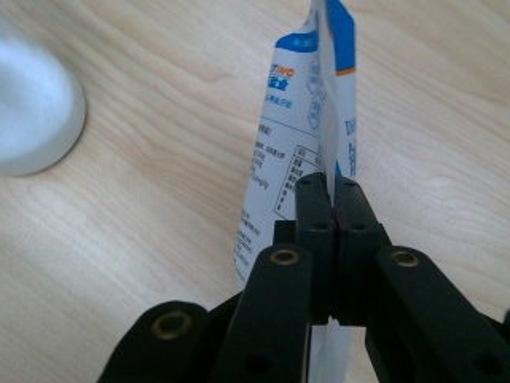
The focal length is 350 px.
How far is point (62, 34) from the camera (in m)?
0.220
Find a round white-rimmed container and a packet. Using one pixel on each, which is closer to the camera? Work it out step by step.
Round white-rimmed container: at (21, 91), depth: about 16.0 cm
Packet: at (305, 146), depth: about 12.5 cm
Comparison: 12.5 < 16.0
Closer: packet
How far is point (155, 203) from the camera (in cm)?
21.0
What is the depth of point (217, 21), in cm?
22.9
